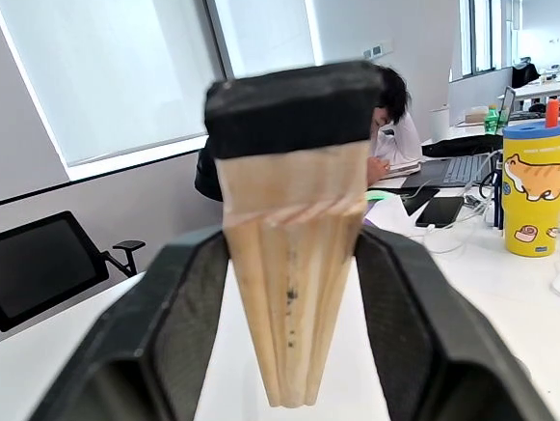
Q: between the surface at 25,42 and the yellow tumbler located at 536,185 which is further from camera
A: surface at 25,42
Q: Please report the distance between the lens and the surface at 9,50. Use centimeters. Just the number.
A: 130.5
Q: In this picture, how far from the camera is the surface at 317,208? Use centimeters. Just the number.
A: 8.6
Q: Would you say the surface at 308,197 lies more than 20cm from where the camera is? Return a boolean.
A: False
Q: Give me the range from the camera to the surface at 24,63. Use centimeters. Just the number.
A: 143.5
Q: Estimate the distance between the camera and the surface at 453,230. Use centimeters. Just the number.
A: 63.0
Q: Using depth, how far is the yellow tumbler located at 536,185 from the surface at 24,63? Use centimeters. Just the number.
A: 200.6
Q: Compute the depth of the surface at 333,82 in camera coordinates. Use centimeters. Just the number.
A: 7.6
